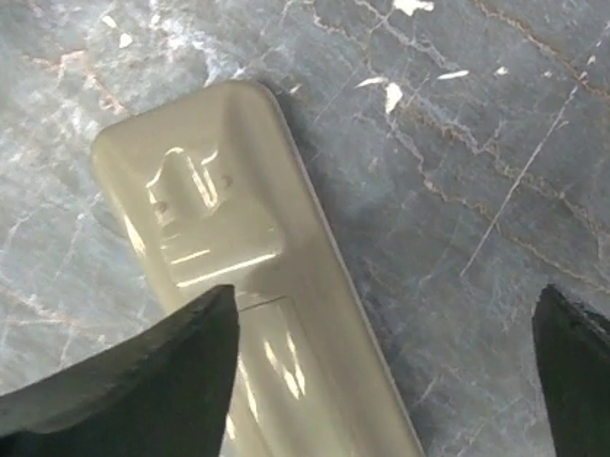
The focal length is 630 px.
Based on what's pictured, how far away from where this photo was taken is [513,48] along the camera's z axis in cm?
16.3

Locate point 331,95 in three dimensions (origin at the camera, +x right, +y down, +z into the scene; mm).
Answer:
(8, -36, 172)

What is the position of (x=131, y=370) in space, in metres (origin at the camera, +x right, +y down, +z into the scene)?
(-0.025, 0.021, 0.098)

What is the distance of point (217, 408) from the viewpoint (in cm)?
13.4

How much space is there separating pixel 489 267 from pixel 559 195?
0.029 m

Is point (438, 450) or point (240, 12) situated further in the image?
point (438, 450)

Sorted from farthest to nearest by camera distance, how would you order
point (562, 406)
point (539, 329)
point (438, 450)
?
point (438, 450) → point (539, 329) → point (562, 406)

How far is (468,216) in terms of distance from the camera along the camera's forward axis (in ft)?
0.577

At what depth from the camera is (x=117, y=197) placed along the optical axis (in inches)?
6.72

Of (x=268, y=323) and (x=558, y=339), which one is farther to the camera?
(x=268, y=323)

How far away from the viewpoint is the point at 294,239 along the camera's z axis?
16.9 centimetres

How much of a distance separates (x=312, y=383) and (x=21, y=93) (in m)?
0.111

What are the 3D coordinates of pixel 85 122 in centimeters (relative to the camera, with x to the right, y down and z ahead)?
(-5.9, -2.9, 18.1)

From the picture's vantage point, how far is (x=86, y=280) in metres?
0.193

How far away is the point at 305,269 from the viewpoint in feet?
0.558

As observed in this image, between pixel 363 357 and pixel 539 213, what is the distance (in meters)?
0.065

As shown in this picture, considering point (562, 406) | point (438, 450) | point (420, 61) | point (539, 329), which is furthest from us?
point (438, 450)

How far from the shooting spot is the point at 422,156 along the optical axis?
173mm

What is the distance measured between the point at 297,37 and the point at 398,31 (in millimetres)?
27

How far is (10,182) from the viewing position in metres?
0.188

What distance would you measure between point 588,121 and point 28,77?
153 mm

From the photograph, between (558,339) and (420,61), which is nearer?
(558,339)

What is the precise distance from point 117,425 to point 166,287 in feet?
0.284
